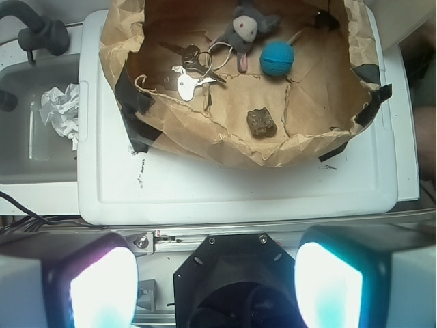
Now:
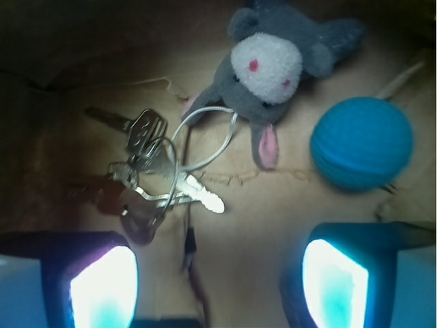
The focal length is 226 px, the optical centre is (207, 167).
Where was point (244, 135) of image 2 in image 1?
[233, 59]
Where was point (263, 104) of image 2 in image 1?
[243, 41]
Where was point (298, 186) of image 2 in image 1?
[255, 80]
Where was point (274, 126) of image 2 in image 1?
[246, 55]
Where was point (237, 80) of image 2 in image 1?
[234, 31]
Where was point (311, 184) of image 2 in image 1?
[260, 79]
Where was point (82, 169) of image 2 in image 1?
[155, 69]
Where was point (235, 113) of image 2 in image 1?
[231, 47]
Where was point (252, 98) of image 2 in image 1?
[240, 38]
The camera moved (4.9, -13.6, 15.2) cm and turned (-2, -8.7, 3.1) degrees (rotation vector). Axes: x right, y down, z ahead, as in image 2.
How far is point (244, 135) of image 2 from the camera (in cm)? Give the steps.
Same point in image 1: (233, 59)
Lens distortion: small
Corrected for the turn = (233, 59) rotated by (2, 8.7, -3.1) degrees = (263, 44)
Disparity in y = 44 - 135 = -91 px
Pixels from centre = 44 - 167 = -123 px
Depth = (focal length × move down - pixels from centre × move ahead) / disparity = (226 × (-13.6) - (-123) × 15.2) / (-91) = (-3073.6 - (-1869.6)) / (-91) = -1204 / (-91) = 13.2 cm
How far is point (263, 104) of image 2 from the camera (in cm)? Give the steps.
Same point in image 1: (243, 41)
Lens distortion: small
Corrected for the turn = (243, 41) rotated by (2, 8.7, -3.1) degrees = (273, 23)
Disparity in y = 23 - 104 = -81 px
Pixels from centre = 23 - 167 = -144 px
Depth = (focal length × move down - pixels from centre × move ahead) / disparity = (226 × (-13.6) - (-144) × 15.2) / (-81) = (-3073.6 - (-2188.8)) / (-81) = -884.8 / (-81) = 10.9 cm
